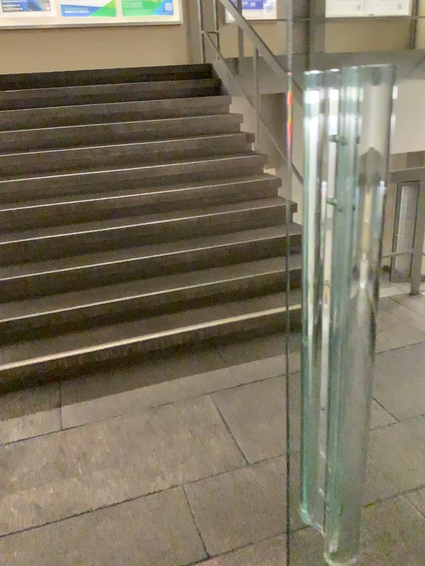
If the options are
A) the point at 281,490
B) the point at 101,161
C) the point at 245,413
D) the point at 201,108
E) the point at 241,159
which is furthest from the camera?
the point at 201,108

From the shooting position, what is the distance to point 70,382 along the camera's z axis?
8.86ft

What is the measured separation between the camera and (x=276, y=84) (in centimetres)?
426

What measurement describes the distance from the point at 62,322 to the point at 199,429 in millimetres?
1218

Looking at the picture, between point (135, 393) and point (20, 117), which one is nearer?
point (135, 393)

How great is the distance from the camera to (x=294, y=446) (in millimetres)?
2018

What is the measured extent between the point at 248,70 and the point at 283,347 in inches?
110

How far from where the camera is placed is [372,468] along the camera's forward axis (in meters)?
1.99

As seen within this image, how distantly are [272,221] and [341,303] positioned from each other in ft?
9.11

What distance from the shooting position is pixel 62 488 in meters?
1.98

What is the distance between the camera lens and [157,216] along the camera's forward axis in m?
3.64

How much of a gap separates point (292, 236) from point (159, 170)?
1.28m

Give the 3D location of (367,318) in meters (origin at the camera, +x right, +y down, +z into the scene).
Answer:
(0.32, 0.09, 0.96)

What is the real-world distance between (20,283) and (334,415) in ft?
8.46

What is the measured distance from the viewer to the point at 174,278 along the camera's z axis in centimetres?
325

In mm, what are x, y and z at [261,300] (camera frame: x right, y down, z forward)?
(339, 164, 3215)

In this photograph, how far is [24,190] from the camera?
3.65 metres

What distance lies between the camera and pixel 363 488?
188 centimetres

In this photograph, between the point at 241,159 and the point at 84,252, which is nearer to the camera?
the point at 84,252

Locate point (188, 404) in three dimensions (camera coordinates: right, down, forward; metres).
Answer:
(-0.12, 0.67, 2.47)

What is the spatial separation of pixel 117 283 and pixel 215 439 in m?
1.41

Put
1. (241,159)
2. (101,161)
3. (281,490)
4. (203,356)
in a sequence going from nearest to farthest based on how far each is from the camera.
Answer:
(281,490) → (203,356) → (101,161) → (241,159)

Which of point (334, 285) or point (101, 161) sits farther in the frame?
point (101, 161)
